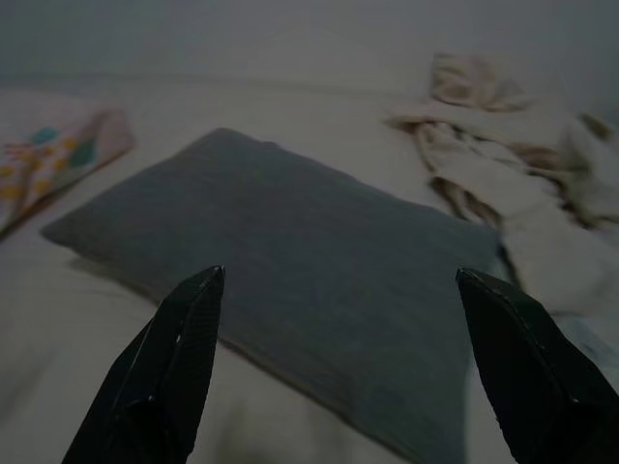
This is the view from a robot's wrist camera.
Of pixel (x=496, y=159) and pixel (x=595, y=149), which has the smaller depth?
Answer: Pixel (x=595, y=149) is closer to the camera.
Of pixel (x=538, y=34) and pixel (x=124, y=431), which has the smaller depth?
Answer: Pixel (x=124, y=431) is closer to the camera.
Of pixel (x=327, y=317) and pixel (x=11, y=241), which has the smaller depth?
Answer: Pixel (x=327, y=317) is closer to the camera.
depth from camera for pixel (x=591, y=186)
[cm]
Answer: About 51.7 cm from the camera.
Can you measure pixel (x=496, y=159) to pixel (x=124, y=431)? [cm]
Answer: My estimate is 67.5 cm.
